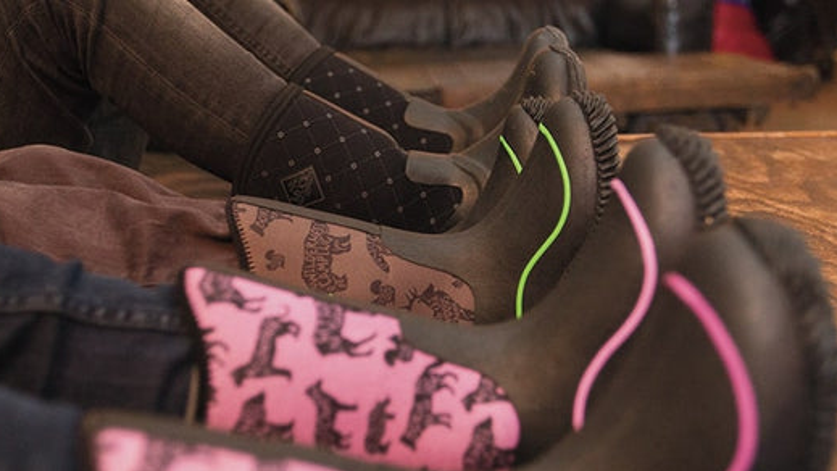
Prompt: Which of these two is further from the camera: the pink leopard print boot panel at column 342, row 381, the green curved trim stripe at column 555, row 229?
(A) the green curved trim stripe (B) the pink leopard print boot panel
Response: A

Prompt: Can you tell how far the pink curved trim stripe at column 632, row 315 is from the camera?
(A) 0.35 m (B) 0.67 m
Response: B

